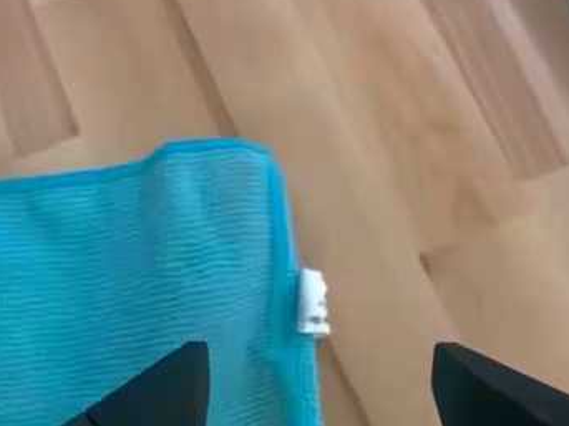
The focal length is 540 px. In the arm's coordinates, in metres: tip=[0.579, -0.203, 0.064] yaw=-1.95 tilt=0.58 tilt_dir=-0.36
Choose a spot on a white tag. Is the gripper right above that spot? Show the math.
White tag: at (314, 302)
Going straight down, the gripper lands at: (321, 378)
Error right in the picture ~ -0.003 m
Error up in the picture ~ 0.023 m
Picture right, in the arm's axes = (cos(yaw), sin(yaw)) = (cos(-1.95), sin(-1.95)) = (-0.370, -0.929)
Picture up, in the arm's axes = (-sin(yaw), cos(yaw)) = (0.929, -0.370)
Move = error right * picture right + error up * picture up = -0.003 * (-0.370, -0.929) + 0.023 * (0.929, -0.370) = (0.022, -0.006) m
Target = tip + move = (0.579, -0.203) + (0.022, -0.006) = (0.601, -0.209) m
Length of the move = sqrt(0.022**2 + (-0.006)**2) = 0.023 m
Lined up (within 0.02 m)? 0.023 >= 0.02, so no
